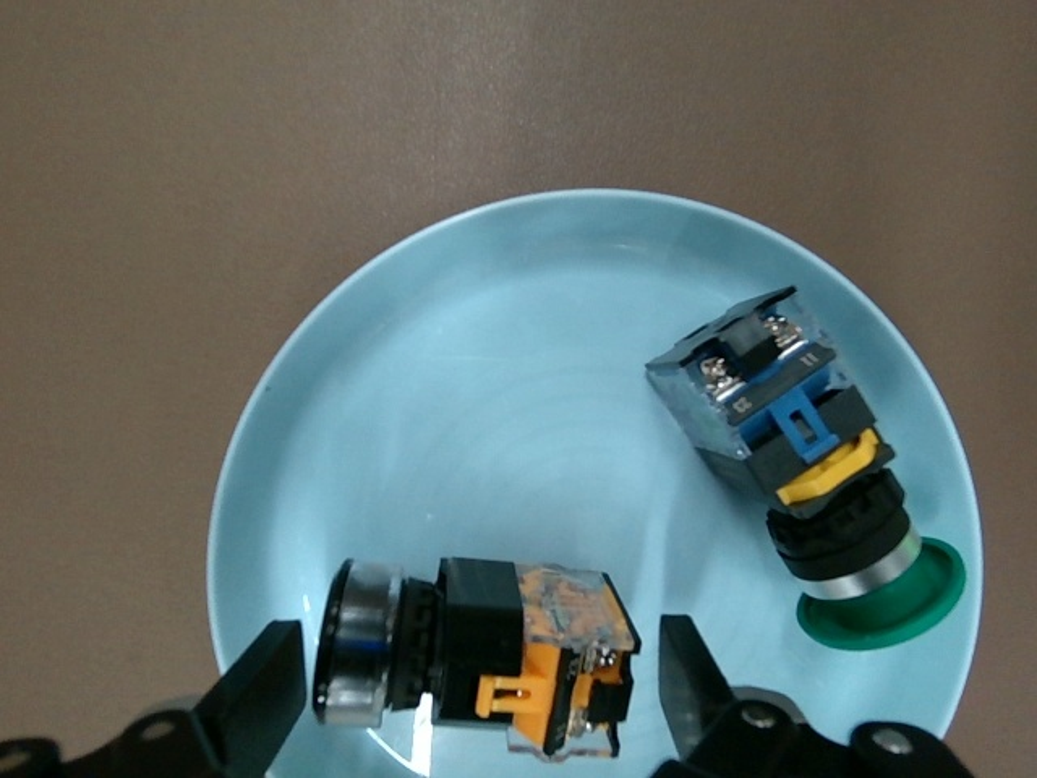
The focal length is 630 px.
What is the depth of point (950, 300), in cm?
16.5
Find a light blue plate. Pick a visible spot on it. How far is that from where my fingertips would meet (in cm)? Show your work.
Where the fingertips would meet: pixel (484, 633), depth ≈ 16.4 cm
Light blue plate: pixel (459, 406), depth ≈ 16.4 cm
Ahead = object depth − fingertip depth = 16.4 − 16.4 = 0.0 cm
Right of the fingertips ≈ -0.6 cm
Down from the fingertips ≈ -6.0 cm
Straight-line distance = √(ahead² + right² + down²) = √(0.0² + (-0.6)² + (-6.0)²) = 6.0 cm
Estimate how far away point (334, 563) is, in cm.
16.6
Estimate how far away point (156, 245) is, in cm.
16.6
